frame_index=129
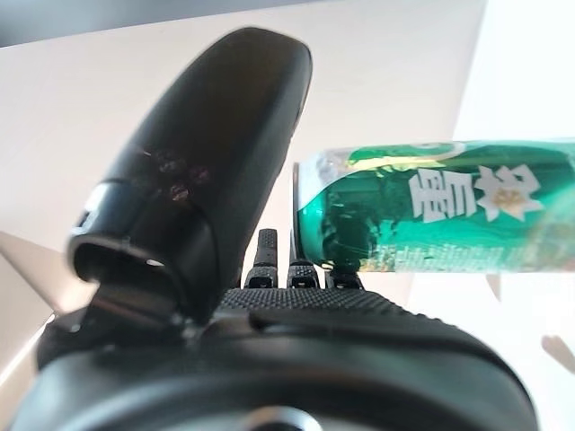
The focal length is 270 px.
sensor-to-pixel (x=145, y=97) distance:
12.7 inches.
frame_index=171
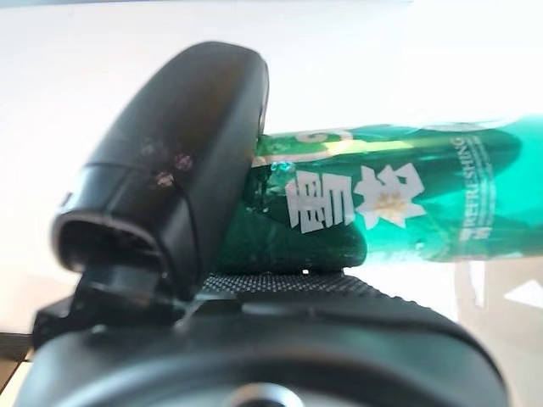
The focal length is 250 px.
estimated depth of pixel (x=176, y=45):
9.8 inches.
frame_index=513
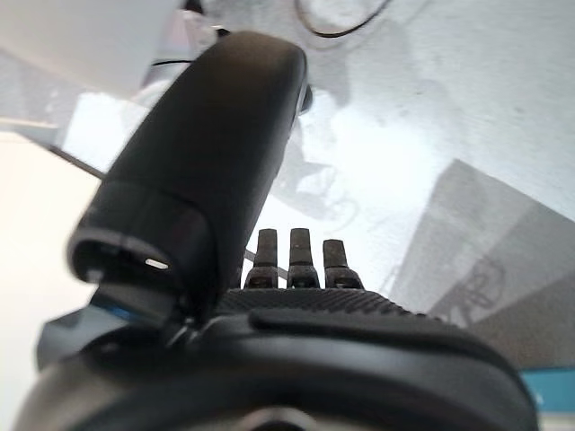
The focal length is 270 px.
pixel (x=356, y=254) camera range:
19.8 inches.
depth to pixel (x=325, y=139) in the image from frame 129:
12.5 inches.
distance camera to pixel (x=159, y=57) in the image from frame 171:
10.0 inches.
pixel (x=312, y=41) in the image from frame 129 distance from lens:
10.5 inches.
